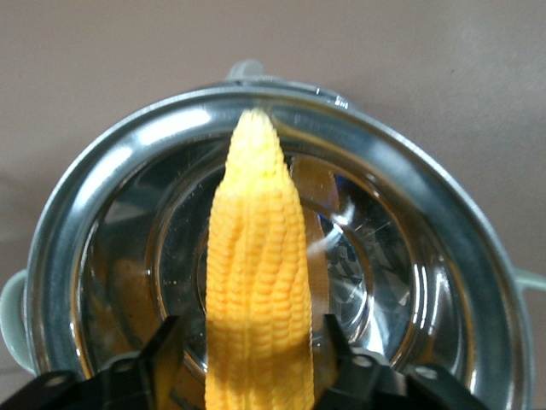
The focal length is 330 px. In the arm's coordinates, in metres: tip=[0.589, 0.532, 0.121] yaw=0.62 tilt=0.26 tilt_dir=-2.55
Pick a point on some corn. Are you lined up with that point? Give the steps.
Corn: at (258, 295)
Spot straight below the gripper: (253, 326)
Offset right in the image ≈ 0.009 m
Offset up in the image ≈ 0.023 m
Image right, in the arm's axes = (cos(yaw), sin(yaw)) = (cos(0.62), sin(0.62)) = (0.814, 0.581)
Image up, in the arm's axes = (-sin(yaw), cos(yaw)) = (-0.581, 0.814)
Move = offset right * image right + offset up * image up = 0.009 * (0.814, 0.581) + 0.023 * (-0.581, 0.814) = (-0.006, 0.024) m
Target = tip + move = (0.589, 0.532) + (-0.006, 0.024) = (0.583, 0.556) m
Distance to move = sqrt((-0.006)^2 + 0.024^2) = 0.025 m
Lined up (within 0.02 m)? 0.025 >= 0.02, so no
